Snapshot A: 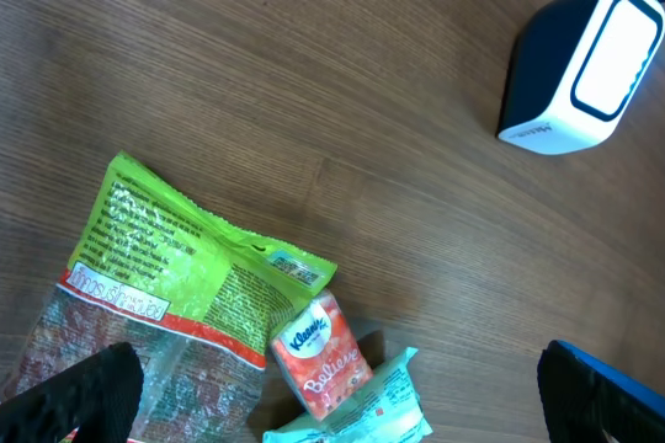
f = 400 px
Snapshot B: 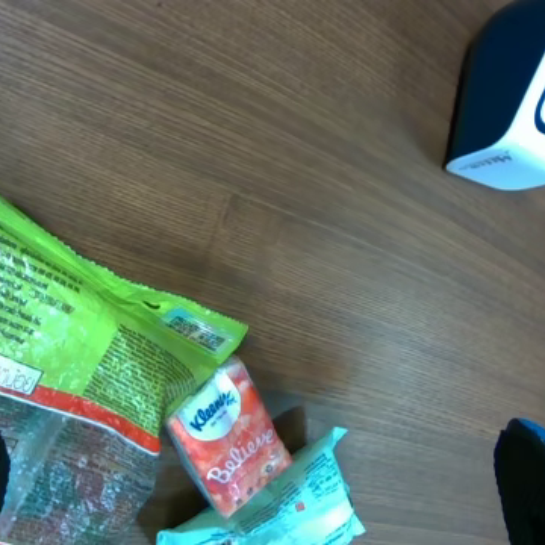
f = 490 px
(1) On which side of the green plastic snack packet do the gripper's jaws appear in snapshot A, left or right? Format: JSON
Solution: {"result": "right"}
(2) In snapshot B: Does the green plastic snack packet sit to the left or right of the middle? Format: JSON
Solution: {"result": "left"}
